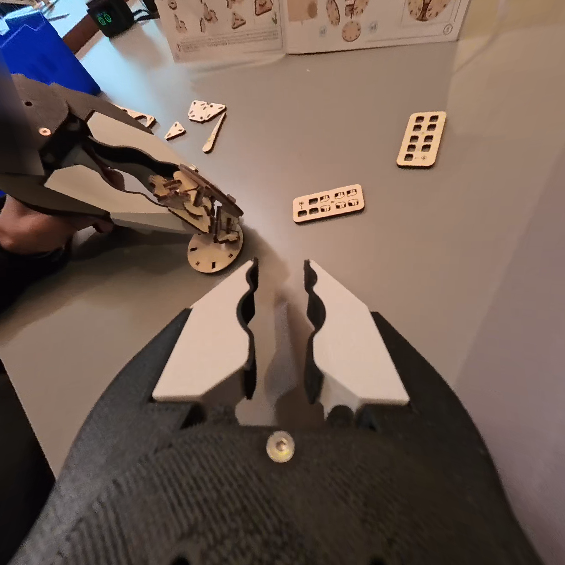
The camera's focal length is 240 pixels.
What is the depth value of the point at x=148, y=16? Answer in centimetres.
Approximately 51.5 centimetres.
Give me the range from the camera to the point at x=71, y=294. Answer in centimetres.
About 24.5 centimetres from the camera.
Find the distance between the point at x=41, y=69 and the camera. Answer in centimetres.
I'd estimate 37.1 centimetres.
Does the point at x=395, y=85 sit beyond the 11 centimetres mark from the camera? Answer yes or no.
Yes.
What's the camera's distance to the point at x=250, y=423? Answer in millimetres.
Approximately 146 millimetres.
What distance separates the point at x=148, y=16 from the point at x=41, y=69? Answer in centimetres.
I'd say 29.8 centimetres.
